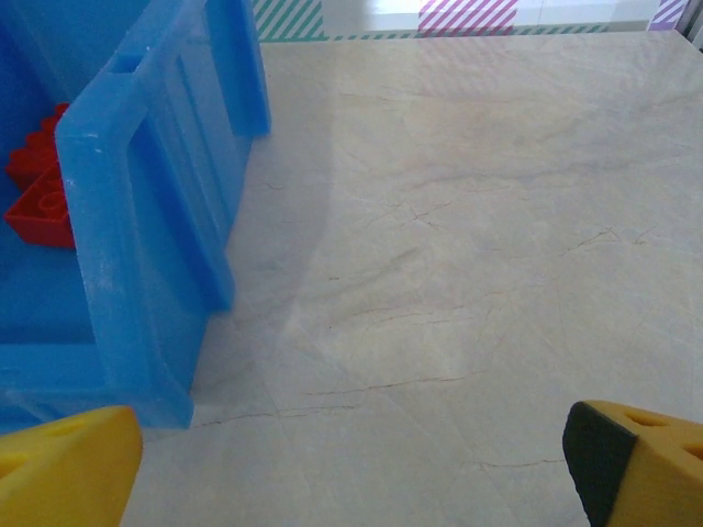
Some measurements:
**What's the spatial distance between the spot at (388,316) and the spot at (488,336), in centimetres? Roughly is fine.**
4 cm.

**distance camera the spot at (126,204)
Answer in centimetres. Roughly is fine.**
11 cm.

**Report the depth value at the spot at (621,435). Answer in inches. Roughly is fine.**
3 in.

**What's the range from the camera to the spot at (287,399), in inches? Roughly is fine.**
7 in.

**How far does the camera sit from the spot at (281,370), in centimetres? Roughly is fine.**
18 cm.

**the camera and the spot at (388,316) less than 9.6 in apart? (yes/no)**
Yes.

